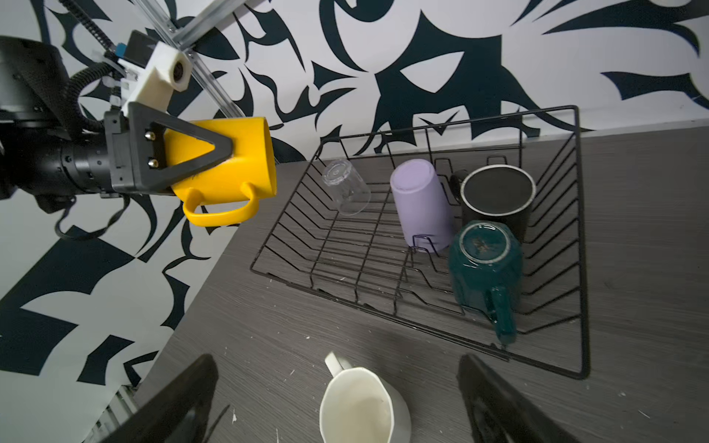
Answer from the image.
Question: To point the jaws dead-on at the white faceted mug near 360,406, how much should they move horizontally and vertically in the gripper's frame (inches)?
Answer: It's 0.9 in to the right and 10.2 in down in the gripper's frame.

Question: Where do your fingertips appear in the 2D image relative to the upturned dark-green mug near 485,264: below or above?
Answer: The fingertips appear below the upturned dark-green mug near 485,264 in the 2D image.

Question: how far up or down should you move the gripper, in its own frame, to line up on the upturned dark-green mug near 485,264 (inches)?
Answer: The gripper should go 2.4 in down.

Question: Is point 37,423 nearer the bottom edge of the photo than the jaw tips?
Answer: Yes.

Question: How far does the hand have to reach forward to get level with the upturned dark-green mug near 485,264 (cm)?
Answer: About 14.7 cm along the axis.

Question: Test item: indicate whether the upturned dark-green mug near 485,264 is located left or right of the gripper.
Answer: Easy: right.

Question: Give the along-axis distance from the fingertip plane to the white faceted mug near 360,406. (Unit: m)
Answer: Estimated 0.130 m.

